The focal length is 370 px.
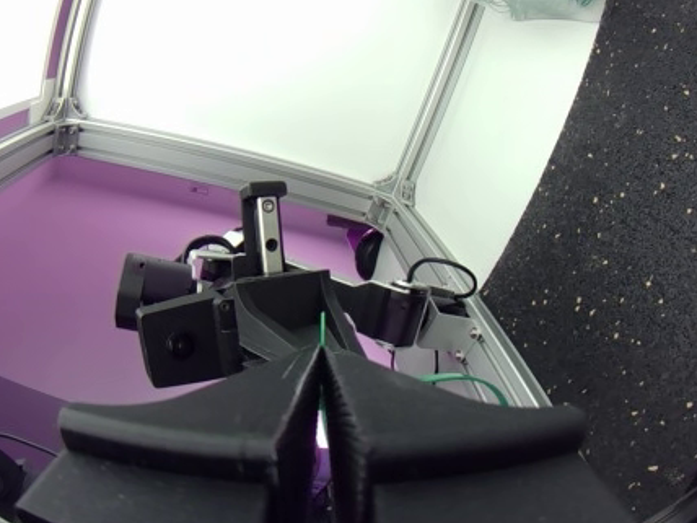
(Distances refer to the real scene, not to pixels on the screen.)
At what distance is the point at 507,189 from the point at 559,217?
0.409ft

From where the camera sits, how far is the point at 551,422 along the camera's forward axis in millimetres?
39

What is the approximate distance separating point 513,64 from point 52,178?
3.170 meters

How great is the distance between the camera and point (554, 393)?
0.328 metres

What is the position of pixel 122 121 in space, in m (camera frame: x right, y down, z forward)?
(-0.459, -0.288, 0.618)

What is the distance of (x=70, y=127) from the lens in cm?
54.6

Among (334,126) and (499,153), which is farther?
(334,126)

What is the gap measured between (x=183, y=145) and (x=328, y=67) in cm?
32.2

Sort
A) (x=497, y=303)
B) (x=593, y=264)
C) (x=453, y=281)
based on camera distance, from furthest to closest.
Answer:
(x=453, y=281)
(x=497, y=303)
(x=593, y=264)

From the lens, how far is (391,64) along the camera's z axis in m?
0.671

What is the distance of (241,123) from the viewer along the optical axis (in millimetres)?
681

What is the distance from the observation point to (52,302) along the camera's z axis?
4.545 feet

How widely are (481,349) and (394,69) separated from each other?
0.561m

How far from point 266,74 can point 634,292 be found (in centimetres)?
68.6

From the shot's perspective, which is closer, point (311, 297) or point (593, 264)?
point (311, 297)

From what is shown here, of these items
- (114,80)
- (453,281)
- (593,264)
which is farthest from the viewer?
(114,80)

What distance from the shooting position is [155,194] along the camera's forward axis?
264.7 cm

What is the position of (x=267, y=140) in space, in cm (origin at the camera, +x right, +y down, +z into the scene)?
(-16.2, -24.4, 71.1)

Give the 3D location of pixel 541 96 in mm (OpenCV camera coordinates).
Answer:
(274, -228, 432)

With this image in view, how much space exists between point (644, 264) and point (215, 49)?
74.4 cm

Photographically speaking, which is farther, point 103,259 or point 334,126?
point 103,259

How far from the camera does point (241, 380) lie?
0.219 feet

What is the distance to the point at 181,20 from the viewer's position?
0.546 m
